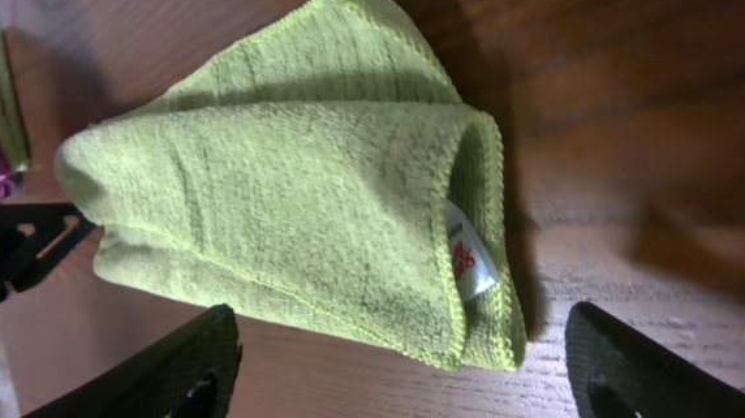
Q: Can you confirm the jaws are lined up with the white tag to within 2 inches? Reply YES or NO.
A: YES
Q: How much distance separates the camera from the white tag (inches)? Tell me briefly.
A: Approximately 4.8 inches.
